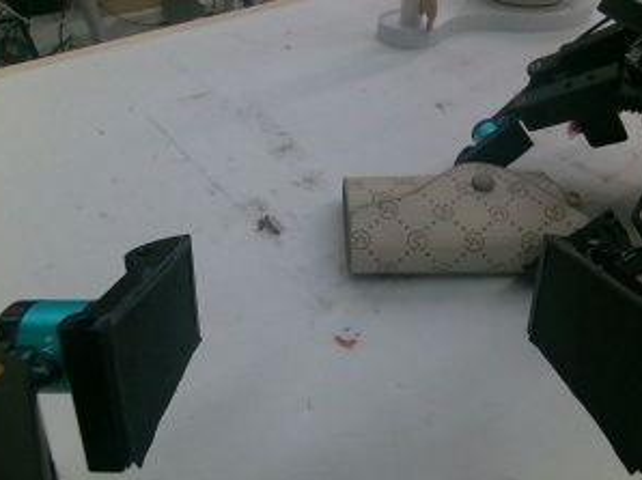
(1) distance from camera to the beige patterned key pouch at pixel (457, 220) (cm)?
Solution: 20 cm.
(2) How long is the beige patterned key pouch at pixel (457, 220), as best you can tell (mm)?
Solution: 105 mm.
